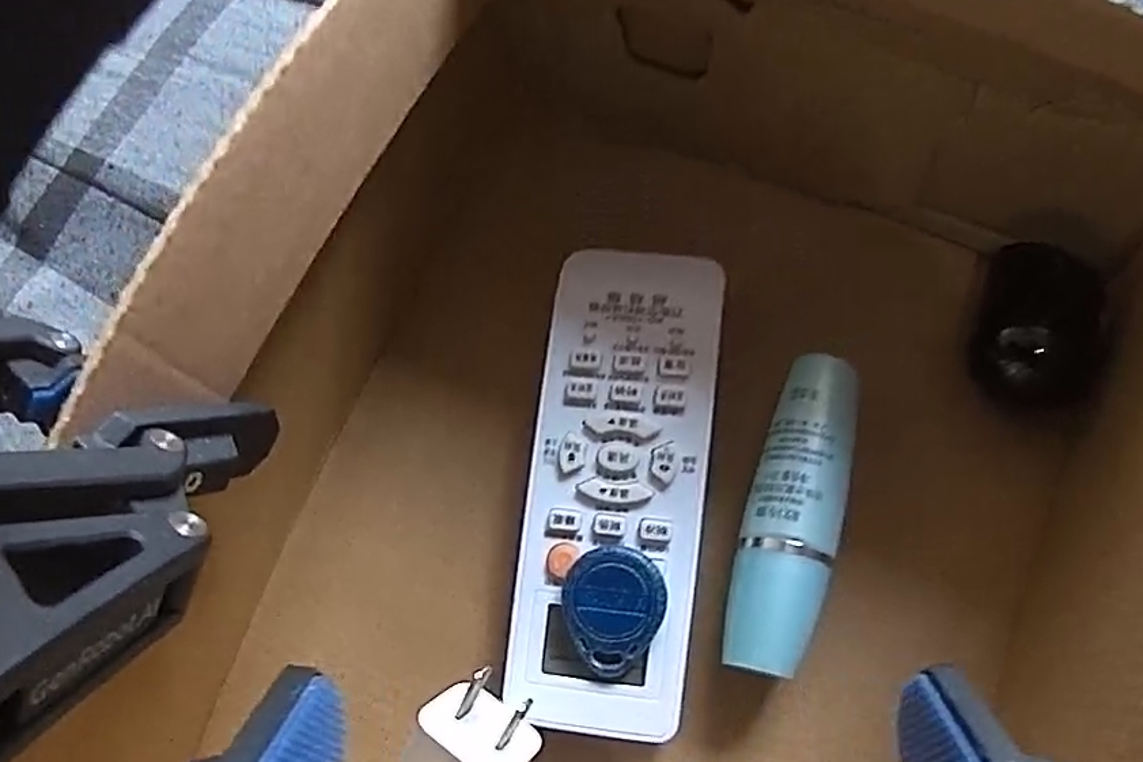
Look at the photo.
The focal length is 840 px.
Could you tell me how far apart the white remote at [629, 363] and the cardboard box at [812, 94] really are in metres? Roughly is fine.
0.09
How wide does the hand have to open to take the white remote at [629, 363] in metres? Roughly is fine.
0.05
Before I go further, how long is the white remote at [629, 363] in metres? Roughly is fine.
0.13
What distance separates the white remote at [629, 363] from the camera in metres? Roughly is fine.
0.22
